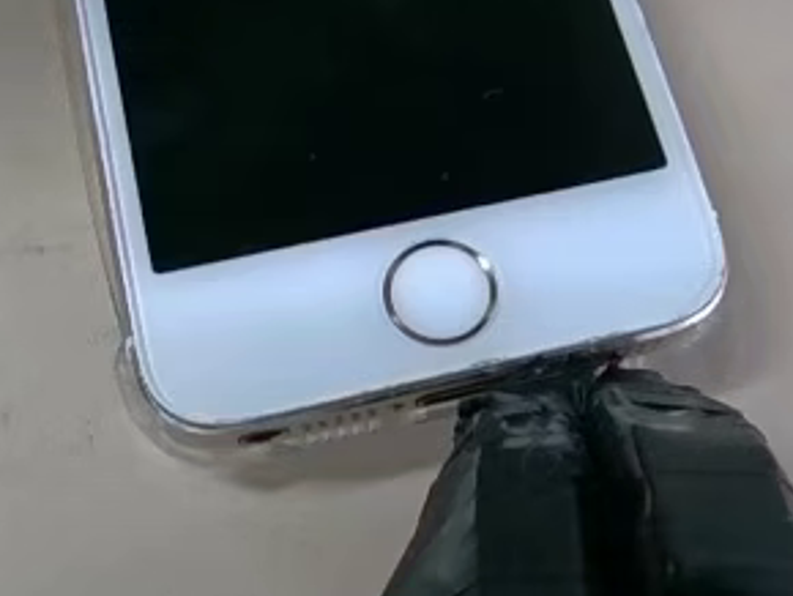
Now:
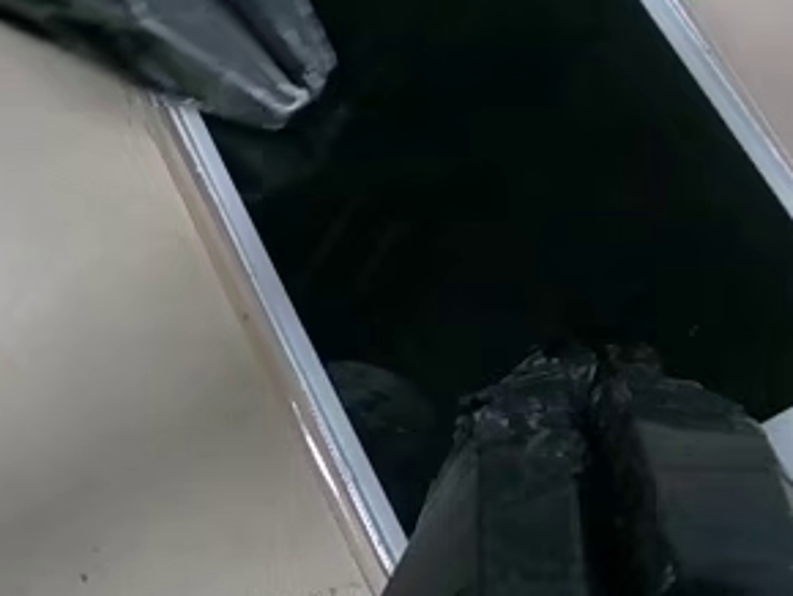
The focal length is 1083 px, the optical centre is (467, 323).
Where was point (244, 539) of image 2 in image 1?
[31, 164]
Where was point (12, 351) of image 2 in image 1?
out of view
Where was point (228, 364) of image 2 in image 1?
[57, 5]
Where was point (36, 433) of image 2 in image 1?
out of view
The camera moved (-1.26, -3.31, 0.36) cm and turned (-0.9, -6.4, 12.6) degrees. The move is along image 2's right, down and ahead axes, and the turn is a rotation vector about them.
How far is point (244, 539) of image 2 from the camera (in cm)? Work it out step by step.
Same point in image 1: (31, 164)
Lens distortion: small
With the camera's turn undone = (31, 164) rotated by (0.9, 6.4, -12.6) degrees = (140, 236)
Shift in y = 236 − 539 = -303 px
Pixels from centre = 236 − 323 = -87 px
Depth = (focal length × move down − pixels from centre × move ahead) ÷ shift = (1083 × (-3.31) − (-87) × 0.36) ÷ (-303) = (-3584.73 − (-31.32)) ÷ (-303) = -3553.41 ÷ (-303) = 11.7 cm
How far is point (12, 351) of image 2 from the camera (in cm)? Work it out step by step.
Same point in image 1: out of view, so can't triangulate
Depth by eye ≈ 12.5 cm
